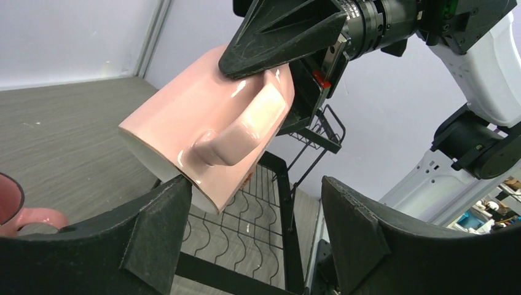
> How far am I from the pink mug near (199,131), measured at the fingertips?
From the end effector fingertips to the pink mug near (199,131) it is 41 mm.
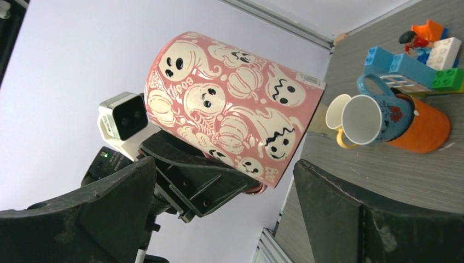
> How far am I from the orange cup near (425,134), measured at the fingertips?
From the end effector fingertips to the orange cup near (425,134) it is 394 mm.
